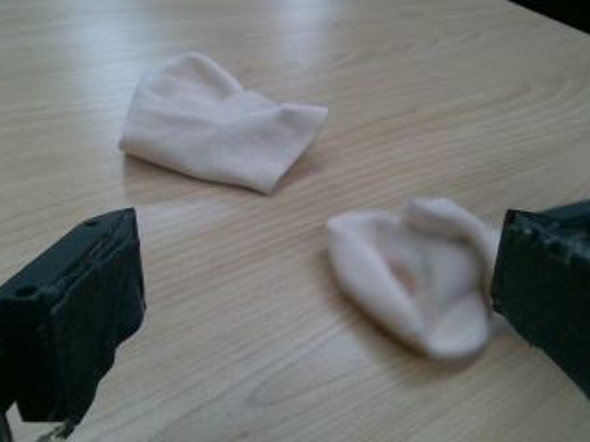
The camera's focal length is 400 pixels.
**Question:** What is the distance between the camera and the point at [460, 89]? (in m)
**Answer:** 0.335 m.

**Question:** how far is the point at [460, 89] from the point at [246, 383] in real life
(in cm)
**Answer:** 29.7 cm.

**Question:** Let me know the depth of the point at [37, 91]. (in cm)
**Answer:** 25.1 cm.

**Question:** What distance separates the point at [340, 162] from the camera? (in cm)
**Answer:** 24.2 cm.

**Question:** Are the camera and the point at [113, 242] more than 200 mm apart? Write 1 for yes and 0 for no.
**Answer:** 0

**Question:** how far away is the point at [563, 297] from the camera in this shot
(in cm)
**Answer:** 7.7 cm.

